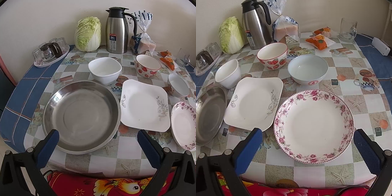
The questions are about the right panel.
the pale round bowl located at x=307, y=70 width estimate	0.113m.
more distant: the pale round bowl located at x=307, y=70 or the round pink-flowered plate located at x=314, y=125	The pale round bowl.
